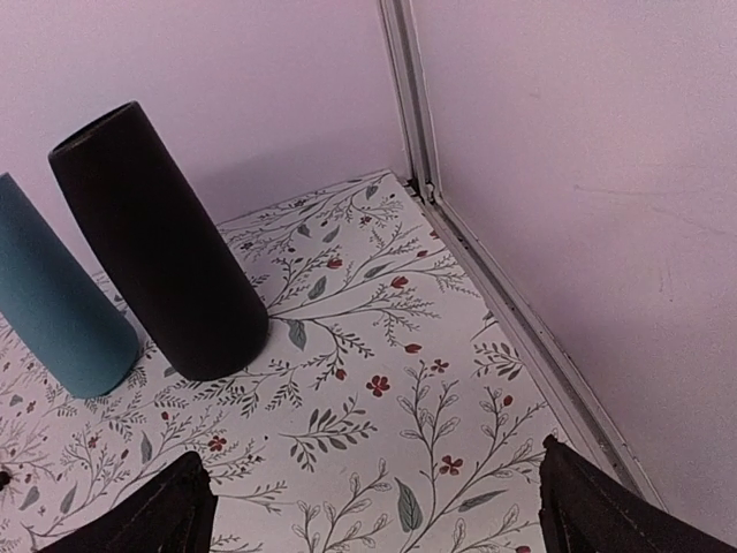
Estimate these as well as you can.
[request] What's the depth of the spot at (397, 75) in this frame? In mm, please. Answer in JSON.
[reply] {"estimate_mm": 428}
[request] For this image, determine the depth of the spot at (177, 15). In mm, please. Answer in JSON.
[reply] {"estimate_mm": 335}
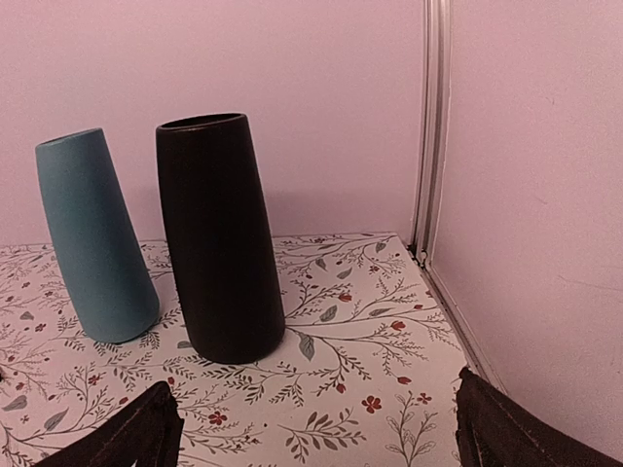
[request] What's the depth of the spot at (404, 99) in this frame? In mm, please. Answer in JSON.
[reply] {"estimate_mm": 442}
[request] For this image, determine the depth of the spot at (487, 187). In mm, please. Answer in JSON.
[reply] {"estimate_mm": 338}
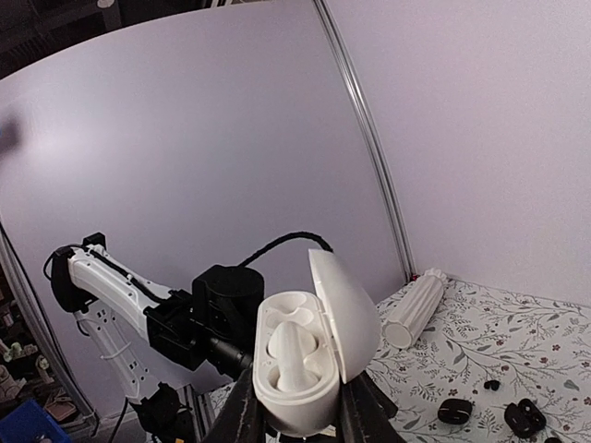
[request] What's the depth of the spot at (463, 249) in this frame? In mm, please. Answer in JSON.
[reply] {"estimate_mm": 737}
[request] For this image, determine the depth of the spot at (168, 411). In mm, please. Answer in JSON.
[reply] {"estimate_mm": 471}
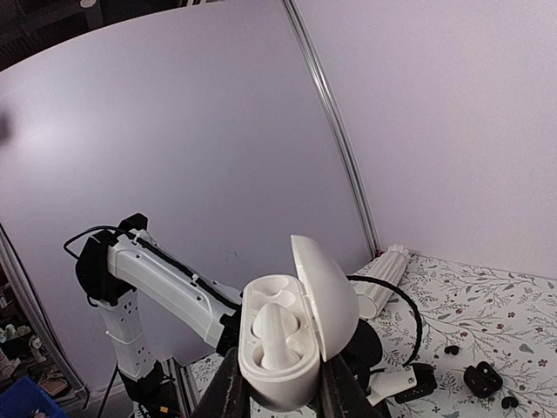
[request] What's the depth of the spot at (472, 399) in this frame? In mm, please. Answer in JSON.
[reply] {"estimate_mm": 316}
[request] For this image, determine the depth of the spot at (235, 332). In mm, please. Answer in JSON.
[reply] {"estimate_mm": 293}
